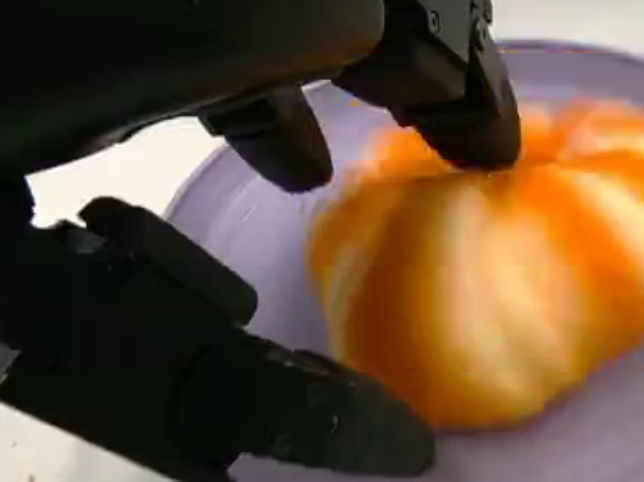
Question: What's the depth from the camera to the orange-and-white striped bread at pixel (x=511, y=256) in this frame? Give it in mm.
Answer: 148 mm.

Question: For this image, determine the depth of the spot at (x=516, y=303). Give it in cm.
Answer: 14.8 cm.

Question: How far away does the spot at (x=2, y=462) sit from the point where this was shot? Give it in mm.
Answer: 217 mm.

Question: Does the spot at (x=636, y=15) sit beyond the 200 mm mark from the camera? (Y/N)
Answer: Y.

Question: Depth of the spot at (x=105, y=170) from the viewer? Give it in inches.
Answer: 12.6 in.

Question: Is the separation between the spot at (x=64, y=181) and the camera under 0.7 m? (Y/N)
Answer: Y.

